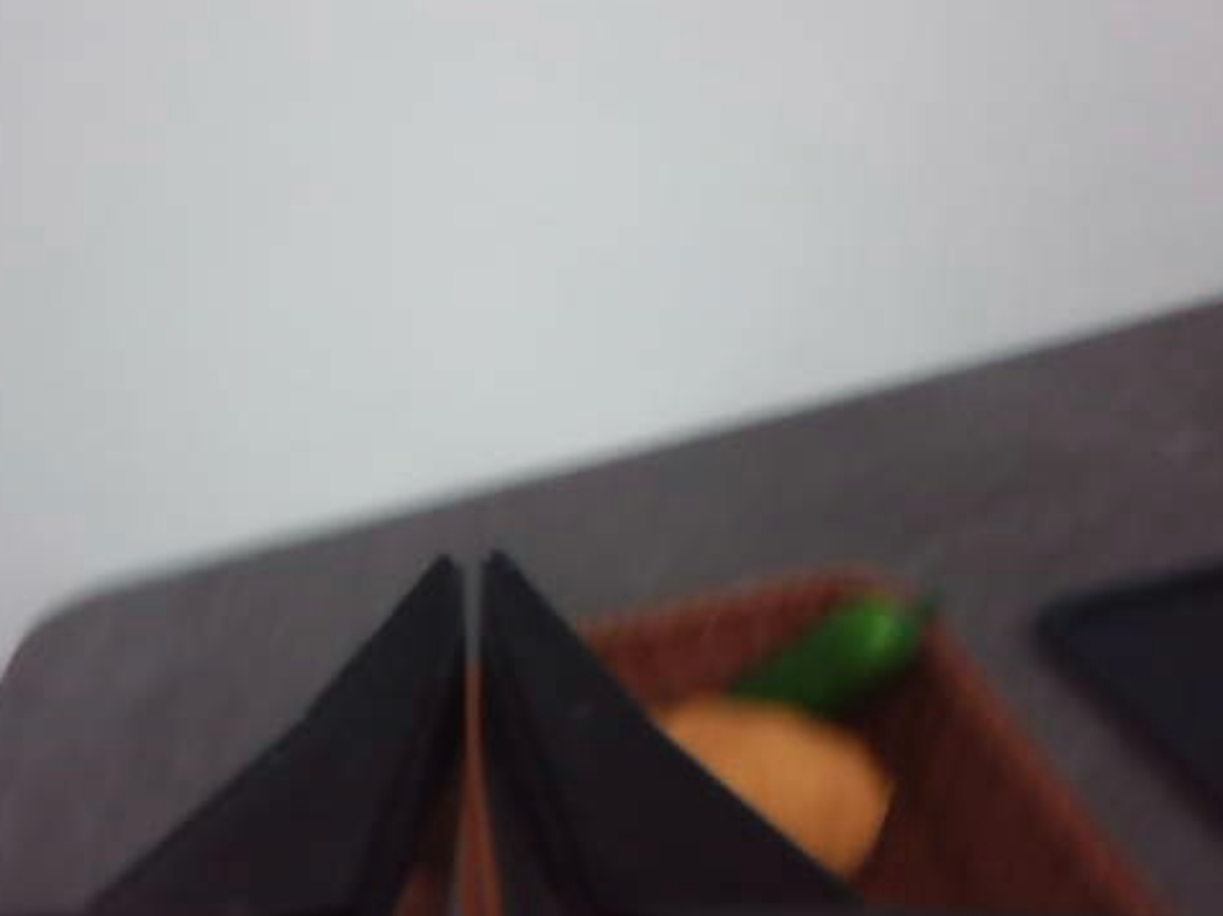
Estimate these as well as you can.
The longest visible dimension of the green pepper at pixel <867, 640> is 68 mm.
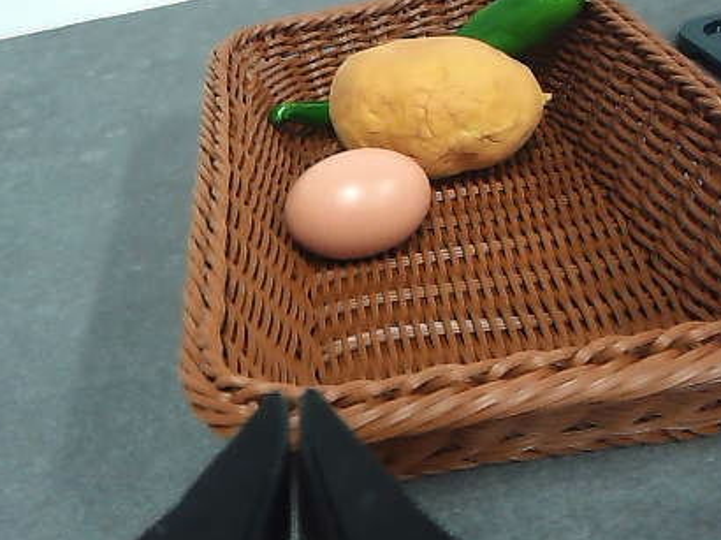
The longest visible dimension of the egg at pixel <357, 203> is 60 mm.
